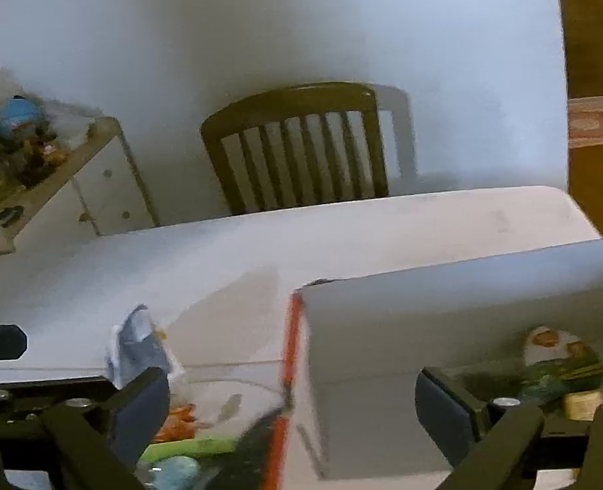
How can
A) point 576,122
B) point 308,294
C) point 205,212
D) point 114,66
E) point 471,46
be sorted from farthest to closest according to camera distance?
point 576,122
point 205,212
point 114,66
point 471,46
point 308,294

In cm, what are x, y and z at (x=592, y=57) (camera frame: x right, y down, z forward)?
(176.7, -114.8, 248.4)

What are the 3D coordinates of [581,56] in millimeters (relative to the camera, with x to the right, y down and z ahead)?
(1685, -1141, 2492)

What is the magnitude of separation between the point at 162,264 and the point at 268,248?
15.8 cm

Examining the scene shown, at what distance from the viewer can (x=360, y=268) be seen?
56.8cm

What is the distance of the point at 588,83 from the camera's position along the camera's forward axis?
257.8 cm

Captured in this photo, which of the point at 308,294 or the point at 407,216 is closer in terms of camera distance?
the point at 308,294

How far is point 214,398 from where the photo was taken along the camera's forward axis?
1.479 feet

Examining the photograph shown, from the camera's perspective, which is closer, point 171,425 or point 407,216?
point 171,425

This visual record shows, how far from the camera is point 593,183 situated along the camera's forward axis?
1.95 meters

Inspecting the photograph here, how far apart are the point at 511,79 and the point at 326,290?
1.10 metres

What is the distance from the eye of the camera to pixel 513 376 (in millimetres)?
368

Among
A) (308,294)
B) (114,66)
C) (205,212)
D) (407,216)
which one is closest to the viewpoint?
(308,294)

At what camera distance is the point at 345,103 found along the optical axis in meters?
1.18

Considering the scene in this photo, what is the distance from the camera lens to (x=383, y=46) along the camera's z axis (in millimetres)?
1205

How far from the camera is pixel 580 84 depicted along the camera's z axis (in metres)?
2.59

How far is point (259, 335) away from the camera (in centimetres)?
51.3

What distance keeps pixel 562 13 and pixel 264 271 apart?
273.3 centimetres

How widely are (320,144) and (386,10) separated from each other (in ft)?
1.30

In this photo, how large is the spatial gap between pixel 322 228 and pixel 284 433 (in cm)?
40.7

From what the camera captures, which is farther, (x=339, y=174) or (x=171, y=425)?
(x=339, y=174)

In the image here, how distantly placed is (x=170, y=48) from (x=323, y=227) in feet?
2.86

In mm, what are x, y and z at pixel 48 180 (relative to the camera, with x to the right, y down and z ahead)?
(-636, -166, 1132)
